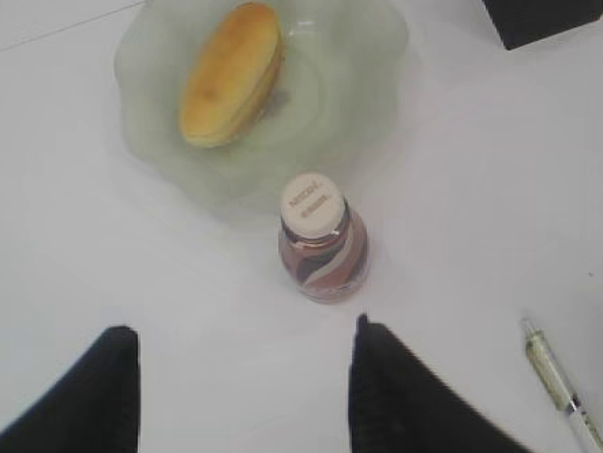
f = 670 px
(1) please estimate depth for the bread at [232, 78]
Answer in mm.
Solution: 482 mm.
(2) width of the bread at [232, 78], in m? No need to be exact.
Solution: 0.06 m.
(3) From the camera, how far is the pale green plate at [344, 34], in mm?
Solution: 523 mm.
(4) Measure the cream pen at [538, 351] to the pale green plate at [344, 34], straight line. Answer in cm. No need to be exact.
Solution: 27 cm.
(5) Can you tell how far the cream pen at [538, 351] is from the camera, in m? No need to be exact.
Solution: 0.44 m.
